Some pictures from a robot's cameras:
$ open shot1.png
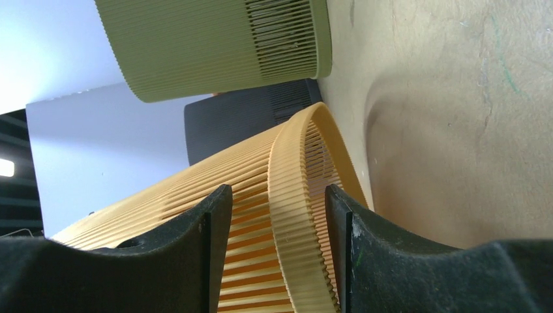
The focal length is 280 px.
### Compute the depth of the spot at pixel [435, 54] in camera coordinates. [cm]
It's roughly 15.2 cm from the lens.

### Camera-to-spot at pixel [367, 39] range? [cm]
About 24.5 cm from the camera.

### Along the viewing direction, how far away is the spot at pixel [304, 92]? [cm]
Its depth is about 59.3 cm.

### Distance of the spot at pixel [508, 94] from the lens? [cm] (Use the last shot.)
Depth: 11.0 cm.

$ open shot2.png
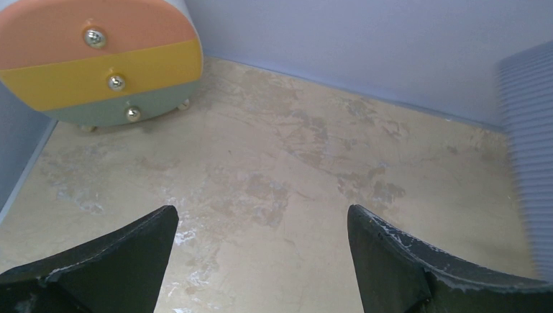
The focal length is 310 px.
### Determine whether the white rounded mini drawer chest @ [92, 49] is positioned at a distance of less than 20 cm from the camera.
no

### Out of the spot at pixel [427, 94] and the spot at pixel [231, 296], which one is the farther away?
I'd go with the spot at pixel [427, 94].

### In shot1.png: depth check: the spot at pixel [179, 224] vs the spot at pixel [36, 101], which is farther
The more distant is the spot at pixel [36, 101].

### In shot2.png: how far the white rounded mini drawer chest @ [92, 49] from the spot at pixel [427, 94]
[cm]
Looks like 57.4 cm.

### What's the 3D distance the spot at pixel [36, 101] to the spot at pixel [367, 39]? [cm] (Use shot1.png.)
approx 111.6 cm

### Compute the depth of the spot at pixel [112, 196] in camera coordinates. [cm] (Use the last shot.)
Its depth is about 47.1 cm.

